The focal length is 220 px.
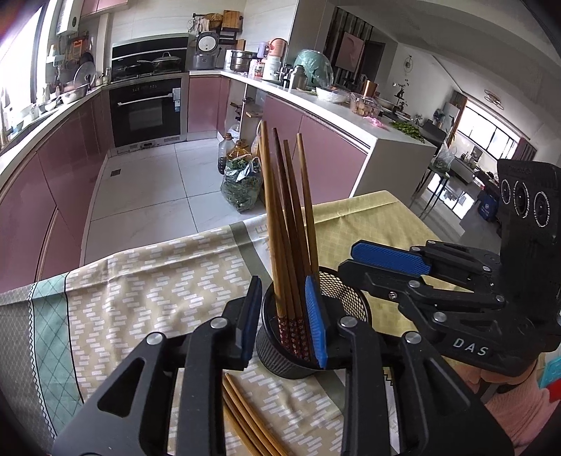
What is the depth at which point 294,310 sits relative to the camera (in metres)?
0.166

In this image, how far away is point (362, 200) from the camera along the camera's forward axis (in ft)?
1.522

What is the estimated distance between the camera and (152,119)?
1.707 metres

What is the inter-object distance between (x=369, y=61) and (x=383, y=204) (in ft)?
13.894

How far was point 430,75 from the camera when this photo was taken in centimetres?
349.0

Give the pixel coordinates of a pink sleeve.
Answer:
[508,403]

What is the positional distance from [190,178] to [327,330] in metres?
1.793

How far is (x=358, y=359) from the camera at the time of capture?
2.24 inches

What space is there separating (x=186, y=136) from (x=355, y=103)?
1901mm

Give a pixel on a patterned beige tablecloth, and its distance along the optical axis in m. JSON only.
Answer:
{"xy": [140, 281], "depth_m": 0.227}

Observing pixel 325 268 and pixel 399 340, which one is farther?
pixel 325 268

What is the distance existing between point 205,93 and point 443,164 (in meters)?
2.637

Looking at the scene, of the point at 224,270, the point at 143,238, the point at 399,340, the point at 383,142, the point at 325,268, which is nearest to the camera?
the point at 399,340

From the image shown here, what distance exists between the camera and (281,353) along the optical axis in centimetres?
12.9

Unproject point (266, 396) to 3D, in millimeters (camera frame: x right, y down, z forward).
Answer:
(-17, 174, 172)

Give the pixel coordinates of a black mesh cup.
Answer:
(291,365)

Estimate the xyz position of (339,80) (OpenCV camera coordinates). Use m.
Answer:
(0.959, -2.465, 2.955)

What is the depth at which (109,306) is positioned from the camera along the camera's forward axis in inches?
7.42

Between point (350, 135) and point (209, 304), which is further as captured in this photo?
point (350, 135)

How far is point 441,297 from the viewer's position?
0.081m
